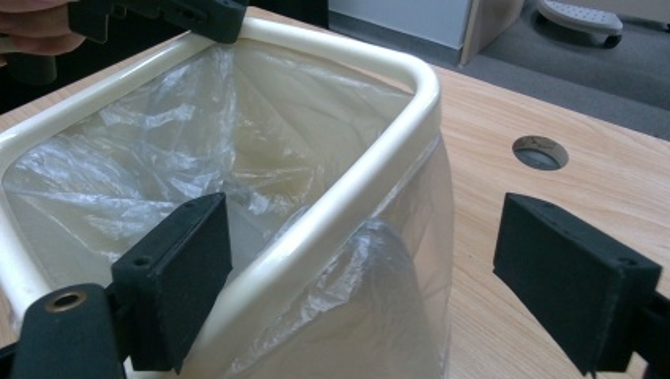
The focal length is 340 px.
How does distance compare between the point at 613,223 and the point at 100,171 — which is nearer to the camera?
the point at 100,171

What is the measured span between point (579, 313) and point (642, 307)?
1.0 cm

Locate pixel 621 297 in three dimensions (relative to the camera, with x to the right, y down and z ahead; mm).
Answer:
(51, 19, 61)

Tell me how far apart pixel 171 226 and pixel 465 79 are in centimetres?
42.1

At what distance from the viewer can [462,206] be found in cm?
29.4

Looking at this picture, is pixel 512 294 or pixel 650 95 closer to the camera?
pixel 512 294

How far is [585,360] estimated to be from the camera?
0.07 meters

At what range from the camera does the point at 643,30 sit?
61.86 inches

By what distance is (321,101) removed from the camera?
200 millimetres

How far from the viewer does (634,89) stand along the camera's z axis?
51.82 inches

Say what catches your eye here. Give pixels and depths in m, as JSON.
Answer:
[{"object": "bag", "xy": [158, 149], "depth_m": 0.199}]

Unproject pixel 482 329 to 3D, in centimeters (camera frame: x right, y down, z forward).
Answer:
(9.9, 9.3, 22.7)

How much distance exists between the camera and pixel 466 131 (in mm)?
356

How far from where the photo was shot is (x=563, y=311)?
7.3cm

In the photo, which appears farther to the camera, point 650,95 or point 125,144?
point 650,95

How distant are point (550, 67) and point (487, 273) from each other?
156.9 cm

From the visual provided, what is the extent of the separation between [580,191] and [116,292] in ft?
1.13

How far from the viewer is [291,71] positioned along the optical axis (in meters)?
0.20
